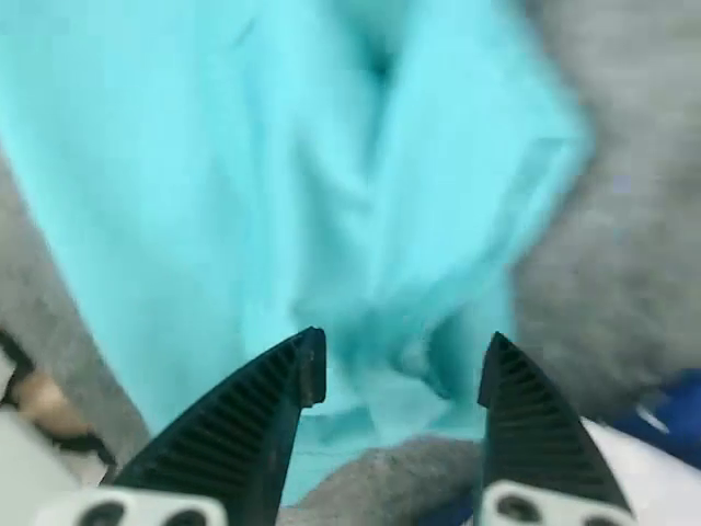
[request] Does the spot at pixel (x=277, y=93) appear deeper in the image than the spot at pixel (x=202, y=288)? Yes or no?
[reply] no
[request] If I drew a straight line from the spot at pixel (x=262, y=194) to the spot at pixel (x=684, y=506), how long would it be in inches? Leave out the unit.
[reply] 6.0
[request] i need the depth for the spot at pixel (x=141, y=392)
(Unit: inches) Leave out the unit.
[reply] 7.2
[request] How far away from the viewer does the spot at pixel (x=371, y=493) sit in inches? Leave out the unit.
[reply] 8.0
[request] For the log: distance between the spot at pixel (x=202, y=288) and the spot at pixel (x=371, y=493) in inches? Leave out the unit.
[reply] 4.4
